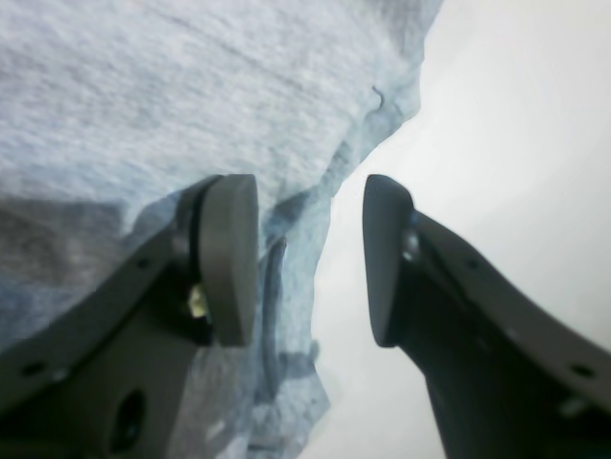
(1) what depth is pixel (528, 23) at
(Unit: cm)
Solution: 20.4
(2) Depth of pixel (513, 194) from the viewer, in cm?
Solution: 22.9
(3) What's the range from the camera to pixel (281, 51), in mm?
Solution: 145
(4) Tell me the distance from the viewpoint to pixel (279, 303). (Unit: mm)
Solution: 173
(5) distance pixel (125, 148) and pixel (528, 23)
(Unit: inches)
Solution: 8.2
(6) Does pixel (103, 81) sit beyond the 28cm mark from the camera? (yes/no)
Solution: No.
